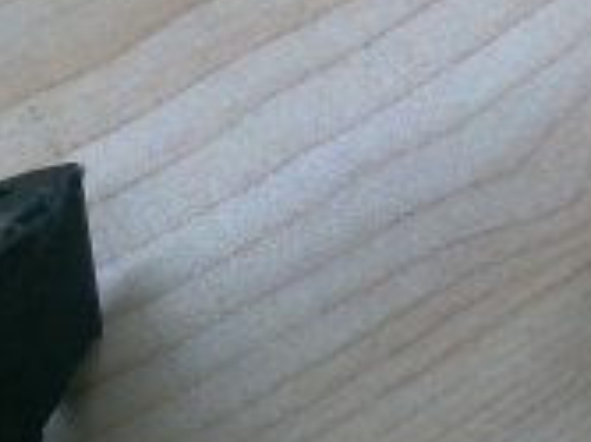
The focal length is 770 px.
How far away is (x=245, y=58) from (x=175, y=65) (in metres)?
0.011

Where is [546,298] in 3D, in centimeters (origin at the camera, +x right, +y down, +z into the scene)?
(3.4, 1.0, 10.1)

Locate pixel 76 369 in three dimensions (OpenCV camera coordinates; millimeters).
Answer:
(-27, 19, 98)

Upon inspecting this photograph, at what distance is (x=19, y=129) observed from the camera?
4.56 inches

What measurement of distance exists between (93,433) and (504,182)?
0.065 m

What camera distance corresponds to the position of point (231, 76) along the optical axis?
4.65 inches

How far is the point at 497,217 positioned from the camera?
0.106 m

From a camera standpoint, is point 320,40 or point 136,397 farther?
point 320,40

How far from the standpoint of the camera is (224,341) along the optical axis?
10.1cm

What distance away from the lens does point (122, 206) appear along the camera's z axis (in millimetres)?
110

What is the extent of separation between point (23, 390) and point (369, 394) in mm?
42

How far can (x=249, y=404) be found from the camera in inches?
3.82

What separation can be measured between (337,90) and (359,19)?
14mm

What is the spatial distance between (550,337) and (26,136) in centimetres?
7.9

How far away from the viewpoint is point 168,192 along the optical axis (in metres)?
0.110

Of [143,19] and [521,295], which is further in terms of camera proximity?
[143,19]

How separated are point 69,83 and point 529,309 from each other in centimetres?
7.5

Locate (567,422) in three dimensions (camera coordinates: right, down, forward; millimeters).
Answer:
(34, 25, 94)

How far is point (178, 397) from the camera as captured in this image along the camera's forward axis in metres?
0.098

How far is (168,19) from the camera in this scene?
4.85 inches
